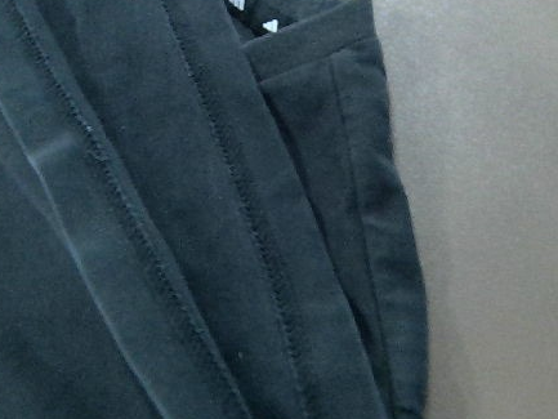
Query: Depth estimate for the spot at column 447, row 8, please. In cm, please.
Result: About 19.9 cm
Query: Need to know how much deeper the spot at column 115, row 83 is than the spot at column 295, row 250. In cm, please.
Result: About 3.1 cm
Query: Find the distance between the spot at column 440, row 79 and the camera. In cm, please.
Result: About 19.2 cm
